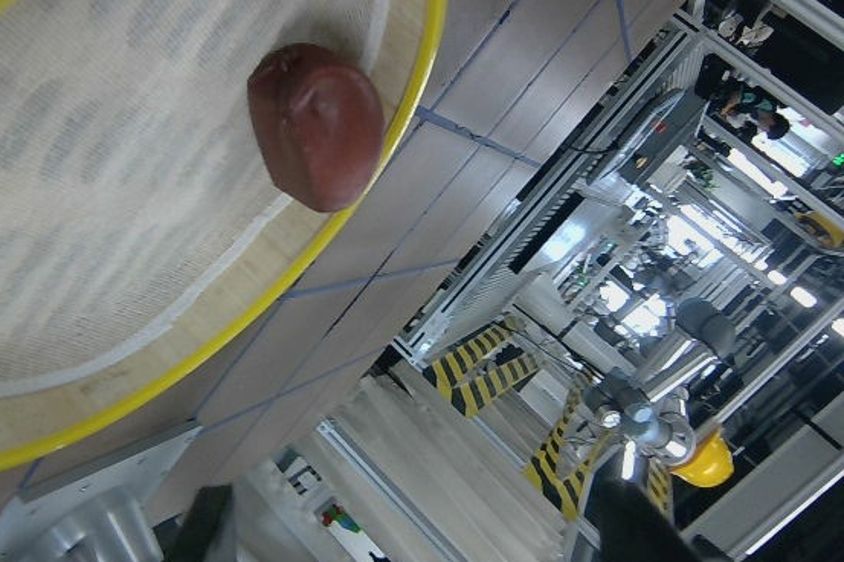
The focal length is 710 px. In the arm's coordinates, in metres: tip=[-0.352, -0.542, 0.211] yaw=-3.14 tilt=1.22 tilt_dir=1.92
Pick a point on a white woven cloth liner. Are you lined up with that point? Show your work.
White woven cloth liner: at (72, 179)
Going straight down, the gripper lands at: (61, 130)
Gap right in the image ≈ -0.006 m
Gap up in the image ≈ -0.022 m
Image right, in the arm's axes = (cos(yaw), sin(yaw)) = (cos(-3.14), sin(-3.14)) = (-1.000, -0.002)
Image up, in the arm's axes = (-sin(yaw), cos(yaw)) = (0.002, -1.000)
Move = gap right × image right + gap up × image up = -0.006 × (-1.000, -0.002) + (-0.022) × (0.002, -1.000) = (0.006, 0.022) m
Goal = tip + move = (-0.352, -0.542) + (0.006, 0.022) = (-0.346, -0.520) m
Length of the move = √(0.006² + 0.022²) = 0.023 m
Lined up (within 0.02 m)? 0.023 ≥ 0.02, so no
